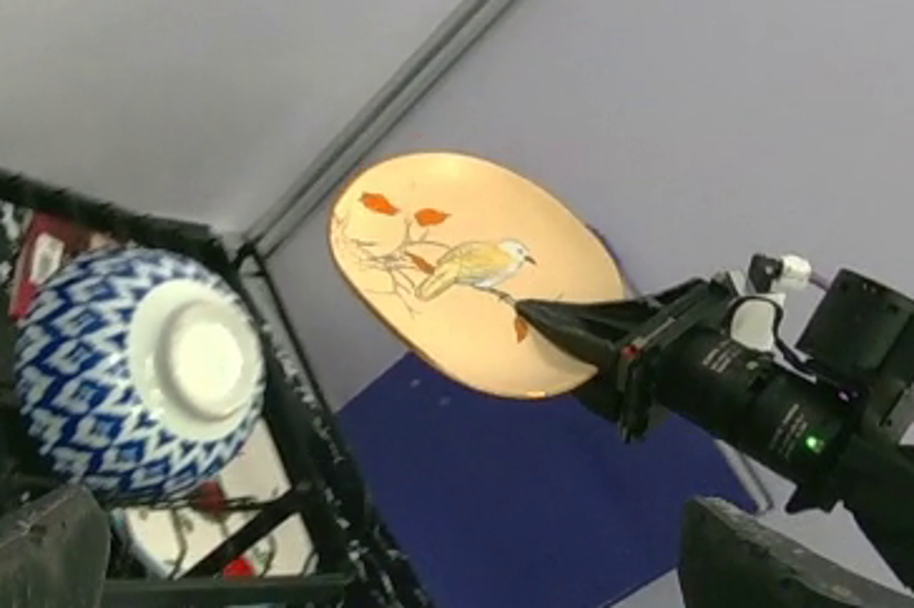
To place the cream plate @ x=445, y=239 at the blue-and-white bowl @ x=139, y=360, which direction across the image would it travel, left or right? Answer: left
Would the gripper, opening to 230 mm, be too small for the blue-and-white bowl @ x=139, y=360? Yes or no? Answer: no
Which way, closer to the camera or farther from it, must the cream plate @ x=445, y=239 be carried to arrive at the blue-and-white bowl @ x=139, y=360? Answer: closer
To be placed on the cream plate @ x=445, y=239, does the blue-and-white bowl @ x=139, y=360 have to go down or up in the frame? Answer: up
